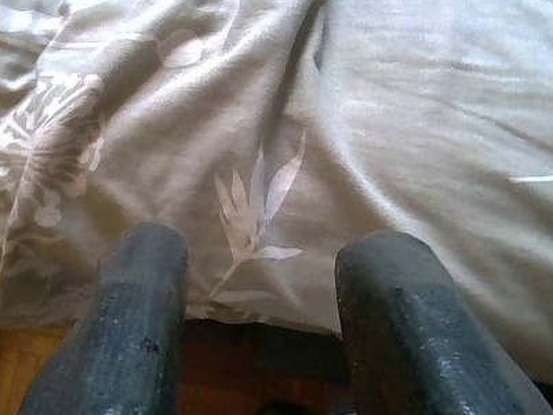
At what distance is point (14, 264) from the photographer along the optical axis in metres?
0.278

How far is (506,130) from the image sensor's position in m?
0.266

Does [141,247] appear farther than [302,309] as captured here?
No

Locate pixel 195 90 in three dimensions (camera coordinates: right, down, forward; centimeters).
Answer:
(-3.9, -5.5, 25.9)

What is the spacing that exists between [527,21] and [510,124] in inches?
2.13

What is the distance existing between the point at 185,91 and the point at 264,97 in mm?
37

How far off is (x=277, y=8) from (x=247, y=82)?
3.7 centimetres

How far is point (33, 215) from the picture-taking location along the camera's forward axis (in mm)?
261

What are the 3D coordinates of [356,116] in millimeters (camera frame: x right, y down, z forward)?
(37, -43, 268)

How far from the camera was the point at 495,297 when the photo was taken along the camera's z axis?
26.9 centimetres

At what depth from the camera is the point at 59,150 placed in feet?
0.844

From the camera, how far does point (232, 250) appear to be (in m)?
0.269

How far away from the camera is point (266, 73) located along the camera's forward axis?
0.261 m

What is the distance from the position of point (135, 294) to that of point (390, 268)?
37 mm

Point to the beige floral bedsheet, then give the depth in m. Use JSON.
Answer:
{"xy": [441, 62], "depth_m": 0.273}

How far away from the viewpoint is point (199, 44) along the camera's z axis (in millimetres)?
265
